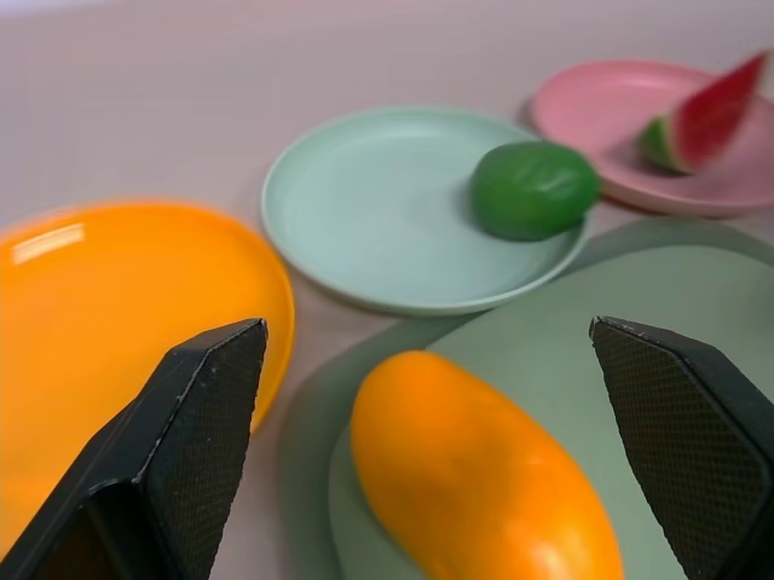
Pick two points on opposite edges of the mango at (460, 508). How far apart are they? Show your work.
True size ≈ 6.3 cm
Edge pixels: (409, 557), (544, 430)
Size in the image = √((544 - 409)² + (557 - 430)²) = 185 px
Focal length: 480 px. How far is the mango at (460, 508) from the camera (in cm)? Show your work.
Depth = focal length × true size / size in the image = 480 × 6.3 / 185 = 16.3 cm
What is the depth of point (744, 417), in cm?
6.3
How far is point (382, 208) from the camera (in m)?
0.306
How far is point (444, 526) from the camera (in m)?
0.147
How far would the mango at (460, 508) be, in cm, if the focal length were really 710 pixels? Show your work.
Depth = focal length × true size / size in the image = 710 × 6.3 / 185 = 24.2 cm
